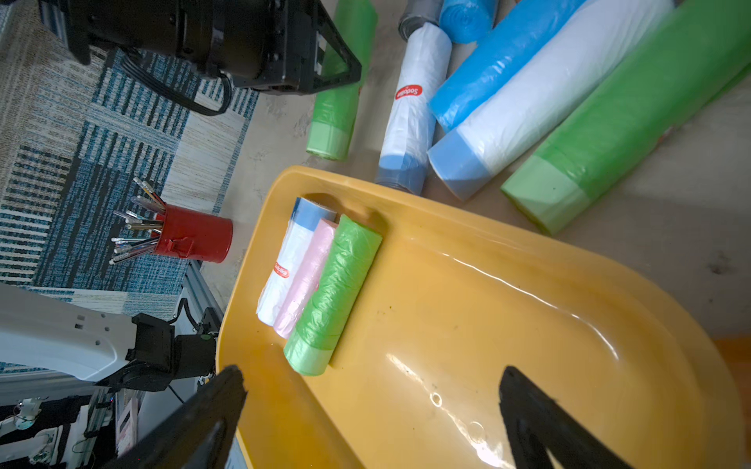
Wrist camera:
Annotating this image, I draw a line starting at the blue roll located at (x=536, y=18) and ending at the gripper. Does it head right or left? Left.
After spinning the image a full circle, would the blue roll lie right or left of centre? Right.
